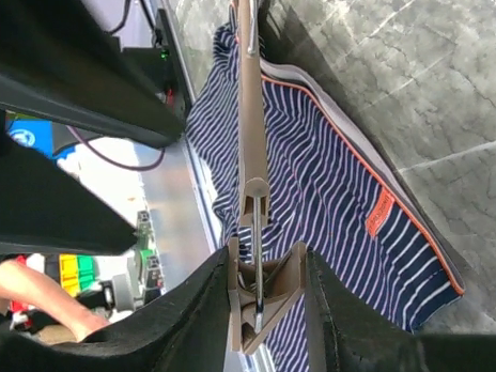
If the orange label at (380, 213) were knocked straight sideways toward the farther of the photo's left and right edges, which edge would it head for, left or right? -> Left.
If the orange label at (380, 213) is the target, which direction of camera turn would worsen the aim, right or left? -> Left.
